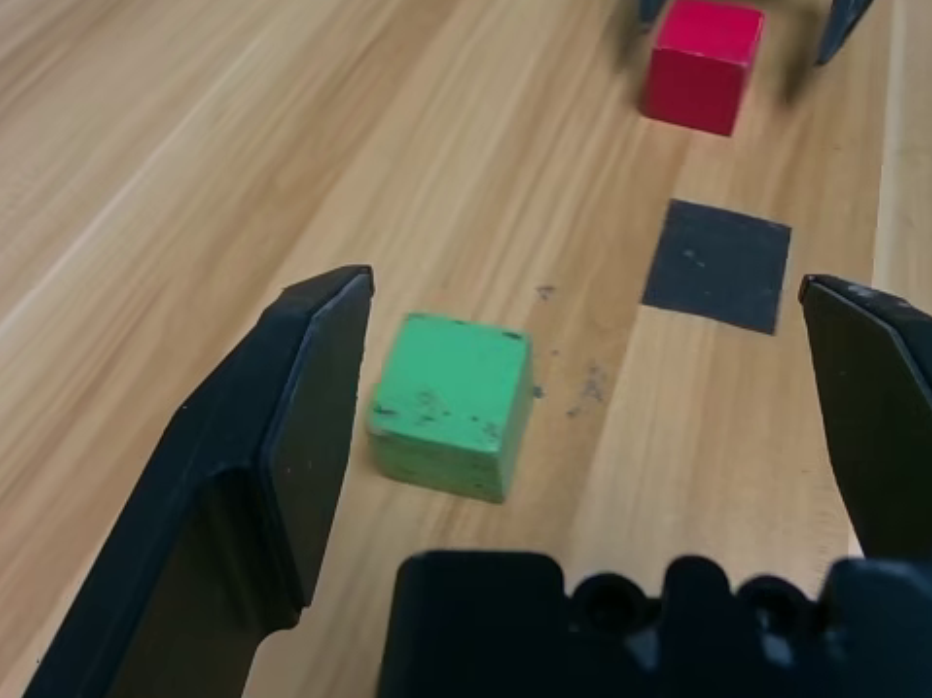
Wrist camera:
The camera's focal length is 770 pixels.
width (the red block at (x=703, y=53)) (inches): 1.6
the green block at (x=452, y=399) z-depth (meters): 0.216
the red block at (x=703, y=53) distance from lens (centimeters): 31.2
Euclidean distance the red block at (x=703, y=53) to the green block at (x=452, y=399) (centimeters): 18.2
